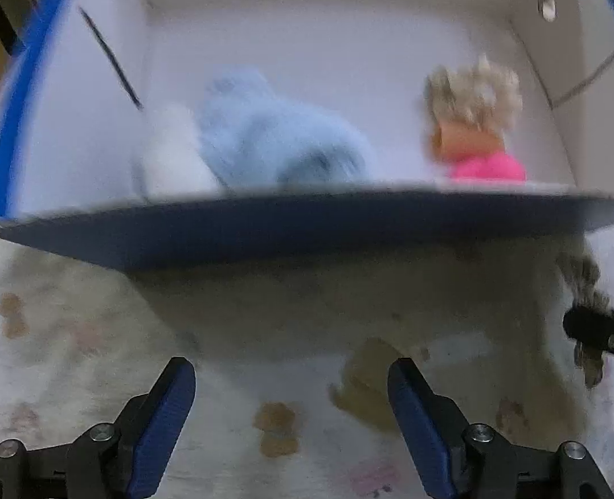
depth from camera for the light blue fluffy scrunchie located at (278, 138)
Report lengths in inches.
That's 4.4 in.
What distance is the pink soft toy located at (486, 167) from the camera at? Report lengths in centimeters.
The camera is 17.6 cm from the pink soft toy located at (486, 167).
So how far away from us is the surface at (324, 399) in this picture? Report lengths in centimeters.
It's roughly 16.2 cm from the lens.
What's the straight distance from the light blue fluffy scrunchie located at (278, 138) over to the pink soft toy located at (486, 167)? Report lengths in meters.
Around 0.128 m, point to point.
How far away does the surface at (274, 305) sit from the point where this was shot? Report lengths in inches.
Roughly 6.9 in.
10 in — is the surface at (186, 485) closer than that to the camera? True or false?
True.
